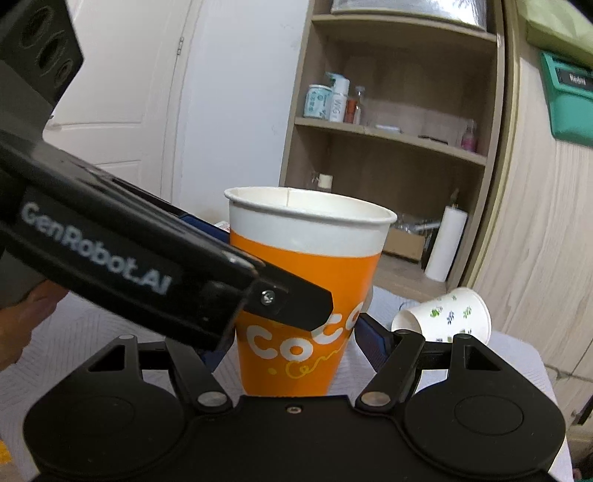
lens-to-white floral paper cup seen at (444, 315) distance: 212 mm
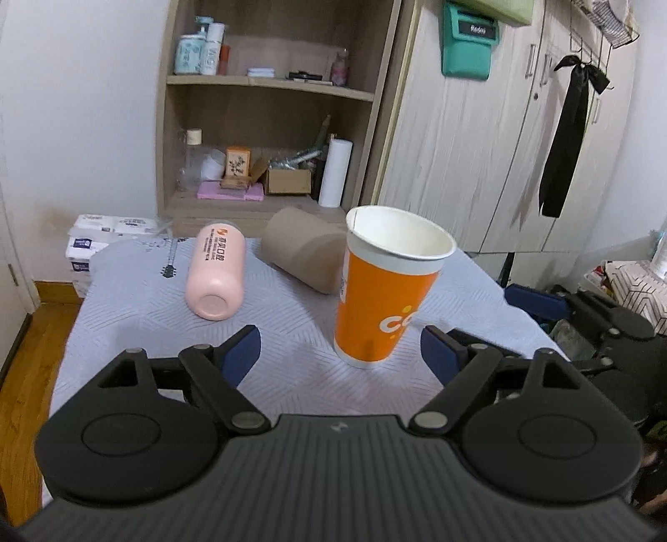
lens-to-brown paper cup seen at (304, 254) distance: 349 mm
